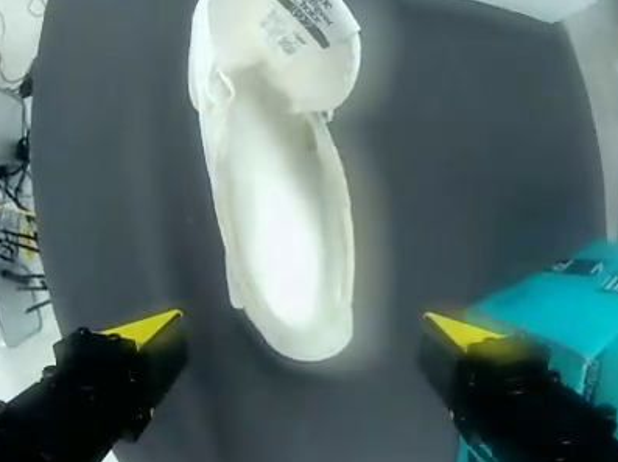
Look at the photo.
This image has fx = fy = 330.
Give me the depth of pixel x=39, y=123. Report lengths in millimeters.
220 millimeters

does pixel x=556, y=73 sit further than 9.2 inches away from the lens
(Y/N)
Y

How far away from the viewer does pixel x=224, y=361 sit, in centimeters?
26.7 centimeters

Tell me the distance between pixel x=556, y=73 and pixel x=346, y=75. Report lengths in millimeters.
406 millimeters

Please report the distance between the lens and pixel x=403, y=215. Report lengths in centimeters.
28.5 centimeters

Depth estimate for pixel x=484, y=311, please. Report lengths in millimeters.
281 millimeters

